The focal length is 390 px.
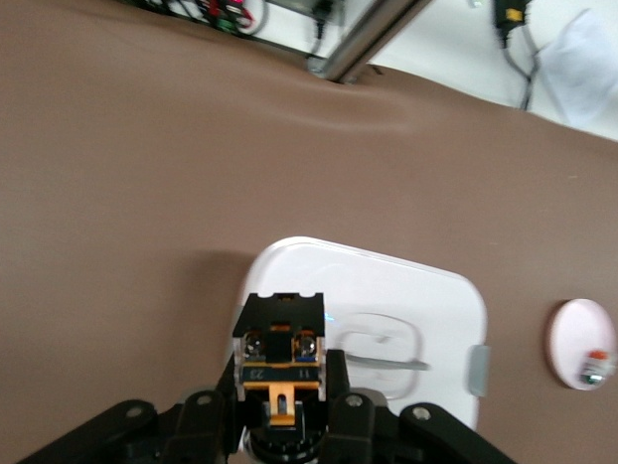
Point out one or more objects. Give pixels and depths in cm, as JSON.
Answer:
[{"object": "switch", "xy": [279, 345], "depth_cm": 11.7}]

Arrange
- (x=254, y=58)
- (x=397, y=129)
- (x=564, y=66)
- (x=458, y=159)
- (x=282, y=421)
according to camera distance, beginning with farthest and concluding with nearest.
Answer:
(x=564, y=66), (x=458, y=159), (x=397, y=129), (x=254, y=58), (x=282, y=421)

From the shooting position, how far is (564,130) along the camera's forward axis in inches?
32.92

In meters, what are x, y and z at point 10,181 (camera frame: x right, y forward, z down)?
(-0.352, 0.453, -0.060)

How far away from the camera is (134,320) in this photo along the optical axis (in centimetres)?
48.7

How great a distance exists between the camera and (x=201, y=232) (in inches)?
20.81

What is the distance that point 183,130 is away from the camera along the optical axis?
534mm

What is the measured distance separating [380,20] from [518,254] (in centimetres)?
52.5

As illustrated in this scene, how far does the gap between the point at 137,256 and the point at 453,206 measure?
0.53 meters

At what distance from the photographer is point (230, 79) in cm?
56.6

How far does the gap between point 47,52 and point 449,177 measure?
0.64m

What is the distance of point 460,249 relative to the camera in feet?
2.28

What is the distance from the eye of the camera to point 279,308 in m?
0.13

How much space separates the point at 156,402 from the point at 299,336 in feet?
1.48

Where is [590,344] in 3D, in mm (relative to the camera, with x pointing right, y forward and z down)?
(584, 783, 233)

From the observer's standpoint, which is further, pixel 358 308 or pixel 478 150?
pixel 478 150

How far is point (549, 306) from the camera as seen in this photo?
76.8 cm

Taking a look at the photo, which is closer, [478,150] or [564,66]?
[478,150]
